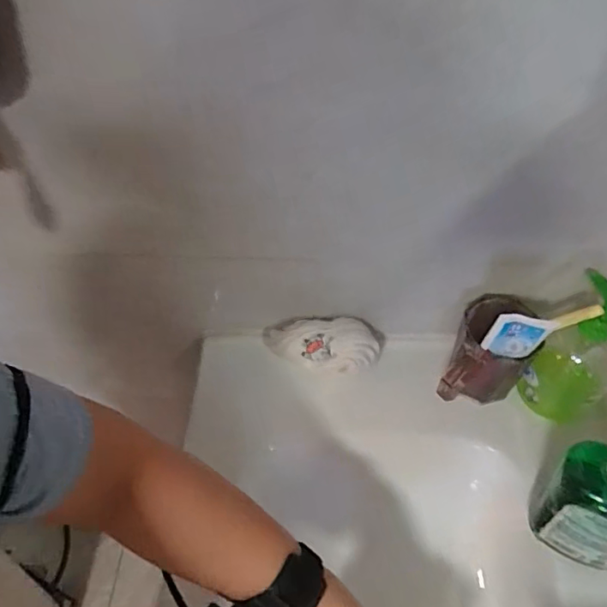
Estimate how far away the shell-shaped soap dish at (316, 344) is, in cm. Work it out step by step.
Endpoints: (263, 342), (385, 342)
Physical span ≈ 13.7 cm
Span in pixels = 385 − 263 = 122 px
Focal length ≈ 540 px
Depth = focal length × physical span ÷ span in pixels = 540 × 13.7 ÷ 122 = 60.6 cm
